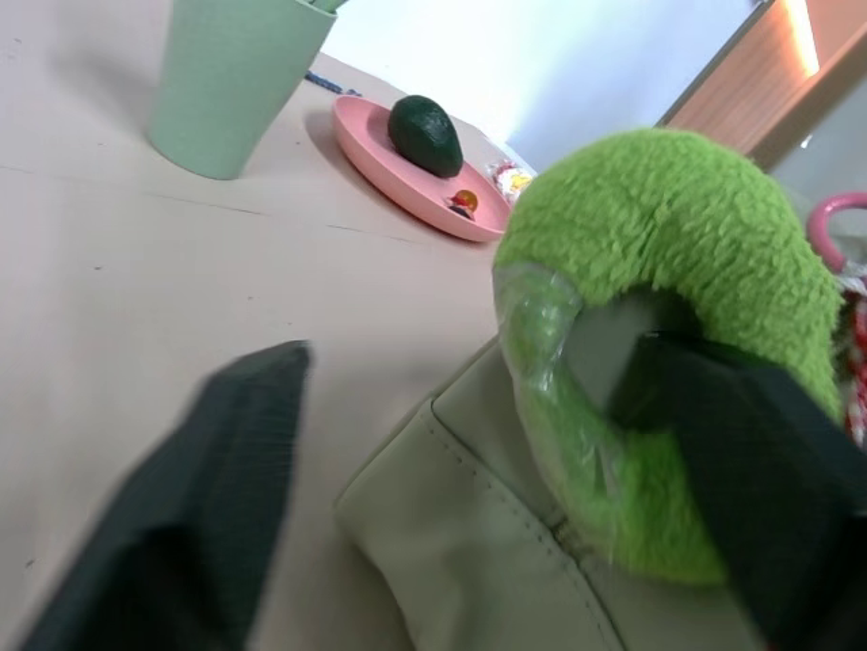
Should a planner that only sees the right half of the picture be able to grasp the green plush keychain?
Yes
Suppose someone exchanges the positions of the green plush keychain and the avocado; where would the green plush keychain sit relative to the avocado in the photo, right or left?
Left
